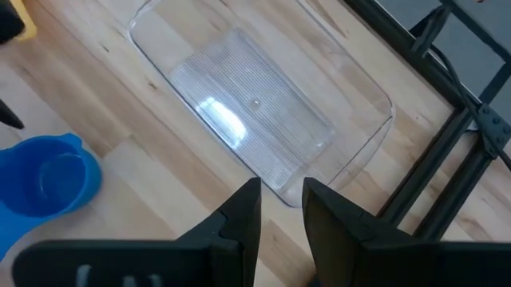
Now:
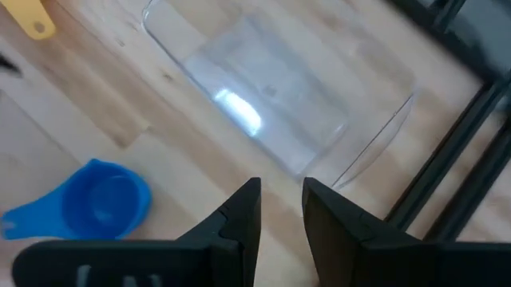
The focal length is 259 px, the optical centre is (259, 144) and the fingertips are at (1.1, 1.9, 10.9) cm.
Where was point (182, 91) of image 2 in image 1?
[166, 100]
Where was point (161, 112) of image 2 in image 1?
[143, 120]
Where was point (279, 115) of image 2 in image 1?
[262, 127]
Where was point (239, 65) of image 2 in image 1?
[225, 77]
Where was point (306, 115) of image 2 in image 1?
[290, 129]
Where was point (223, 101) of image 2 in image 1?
[207, 111]
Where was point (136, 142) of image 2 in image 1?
[115, 149]
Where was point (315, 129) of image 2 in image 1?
[297, 143]
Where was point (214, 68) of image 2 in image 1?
[200, 78]
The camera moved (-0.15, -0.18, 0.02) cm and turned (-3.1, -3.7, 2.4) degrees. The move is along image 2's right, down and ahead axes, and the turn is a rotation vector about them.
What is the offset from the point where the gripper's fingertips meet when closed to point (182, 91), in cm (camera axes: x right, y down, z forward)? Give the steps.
Same point in image 1: (166, 100)
Lens distortion: small
Corrected for the turn = (166, 100) rotated by (3.1, 3.7, -2.4) degrees = (182, 90)
Shift in y = 90 − 91 = -1 px, too small to triangulate
Depth by eye ≈ 32.6 cm
Right of the camera ≈ -9.8 cm
Down from the camera ≈ -6.8 cm
Offset = (right, down, depth) − fingertips = (-9.8, -6.8, 32.6) − (1.1, 1.9, 10.9) = (-10.9, -8.7, 21.7) cm
Between the fingers? no
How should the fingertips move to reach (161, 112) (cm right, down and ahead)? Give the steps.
Same point in image 1: (143, 120)
Lens distortion: small
Corrected for the turn = (143, 120) rotated by (3.1, 3.7, -2.4) degrees = (161, 111)
Shift in y = 111 − 112 = -1 px, too small to triangulate
Depth by eye ≈ 31.9 cm
Right of the camera = (x − centre x) × depth / focal length = (161 − 259) × 31.9 / 259 = -12.1 cm
Down from the camera = (y − centre y) × depth / focal length = (112 − 144) × 31.9 / 259 = -3.9 cm
Offset = (right, down, depth) − fingertips = (-12.1, -3.9, 31.9) − (1.1, 1.9, 10.9) = (-13.2, -5.8, 21.0) cm
Between the fingers? no
